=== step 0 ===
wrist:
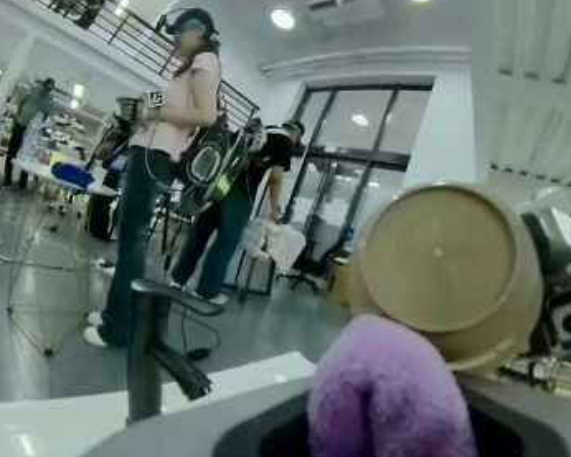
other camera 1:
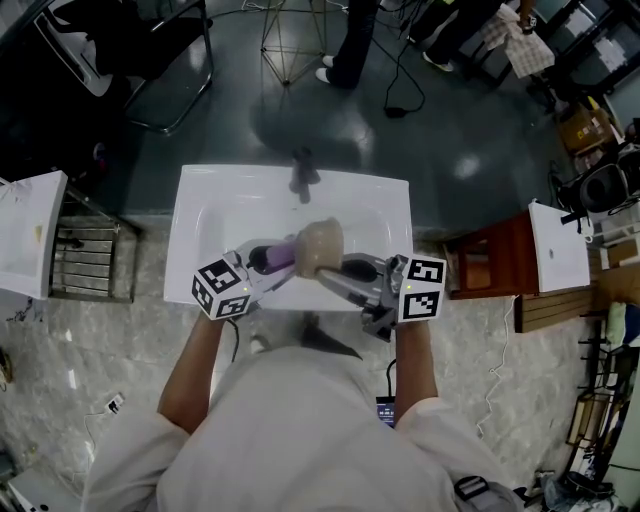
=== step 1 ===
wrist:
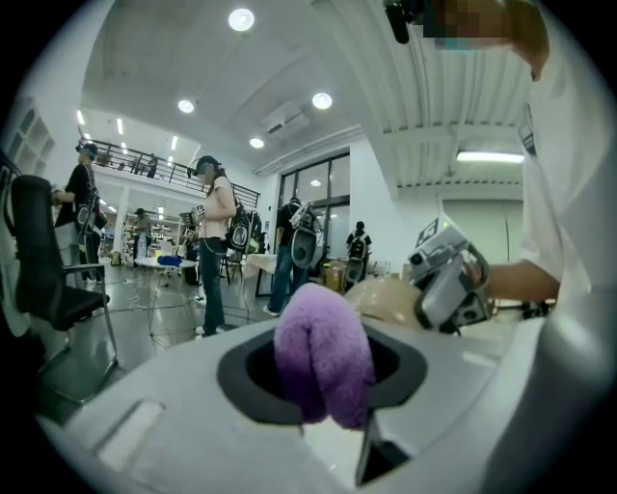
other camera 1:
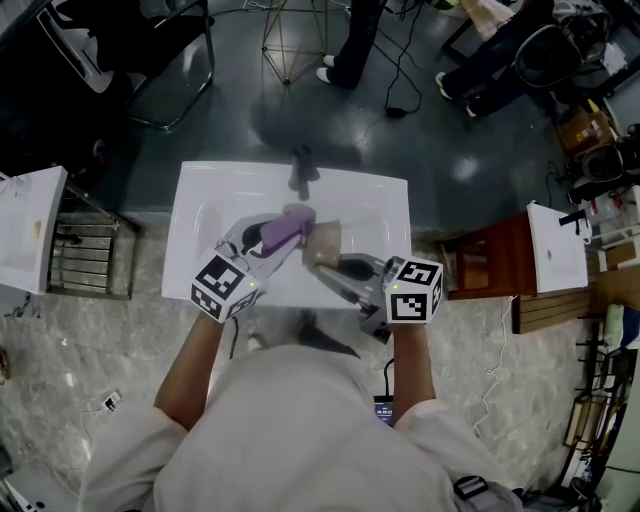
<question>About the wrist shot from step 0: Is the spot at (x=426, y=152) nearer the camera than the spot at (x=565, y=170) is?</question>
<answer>no</answer>
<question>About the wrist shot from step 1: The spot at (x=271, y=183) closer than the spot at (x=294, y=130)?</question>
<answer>no</answer>
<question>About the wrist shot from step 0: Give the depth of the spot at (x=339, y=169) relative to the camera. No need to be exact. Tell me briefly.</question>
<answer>That's 5.1 metres.</answer>
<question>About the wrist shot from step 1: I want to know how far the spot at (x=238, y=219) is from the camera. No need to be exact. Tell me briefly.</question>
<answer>The depth is 1.1 metres.</answer>
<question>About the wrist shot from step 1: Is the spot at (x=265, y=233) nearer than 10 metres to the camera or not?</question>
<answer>yes</answer>
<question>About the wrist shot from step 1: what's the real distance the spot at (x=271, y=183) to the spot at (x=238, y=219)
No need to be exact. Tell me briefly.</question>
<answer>They're about 5.8 metres apart.</answer>
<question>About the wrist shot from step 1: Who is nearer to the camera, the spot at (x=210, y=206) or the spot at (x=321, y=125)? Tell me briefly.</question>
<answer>The spot at (x=210, y=206) is nearer.</answer>
